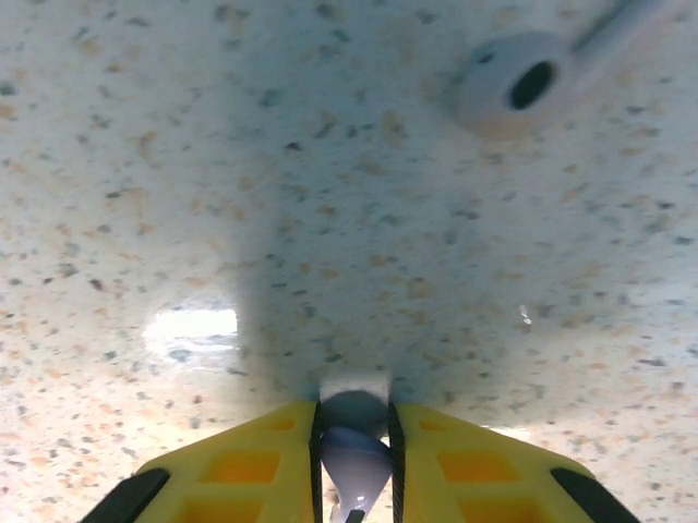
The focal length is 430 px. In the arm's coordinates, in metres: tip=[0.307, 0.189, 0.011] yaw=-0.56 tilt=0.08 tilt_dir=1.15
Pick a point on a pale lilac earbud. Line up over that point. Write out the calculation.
Pale lilac earbud: at (357, 458)
Where the gripper would land: (356, 424)
Offset right in the image: about 0.000 m
Offset up in the image: about -0.002 m
Image right, in the arm's axes = (cos(yaw), sin(yaw)) = (cos(-0.56), sin(-0.56)) = (0.847, -0.531)
Image up, in the arm's axes = (-sin(yaw), cos(yaw)) = (0.531, 0.847)
Move = offset right * image right + offset up * image up = 0.000 * (0.847, -0.531) + (-0.002) * (0.531, 0.847) = (-0.001, -0.002) m
Goal = tip + move = (0.307, 0.189) + (-0.001, -0.002) = (0.306, 0.187) m
Length of the move = sqrt((-0.001)^2 + (-0.002)^2) = 0.002 m
Lined up already (within 0.02 m)? 0.002 < 0.02, so yes
